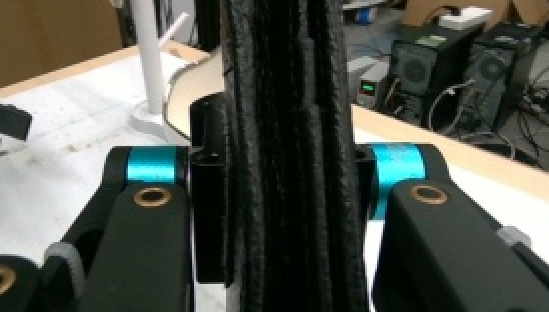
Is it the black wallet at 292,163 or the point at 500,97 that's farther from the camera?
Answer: the point at 500,97
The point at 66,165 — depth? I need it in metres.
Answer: The depth is 0.401 m.
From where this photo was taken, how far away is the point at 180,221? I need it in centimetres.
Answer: Looks like 6.7 cm.
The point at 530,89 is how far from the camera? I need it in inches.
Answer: Around 72.1 in.
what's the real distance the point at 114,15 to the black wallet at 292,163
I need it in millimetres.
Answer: My estimate is 2075 mm.
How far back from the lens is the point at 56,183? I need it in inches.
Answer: Estimated at 14.8 in.
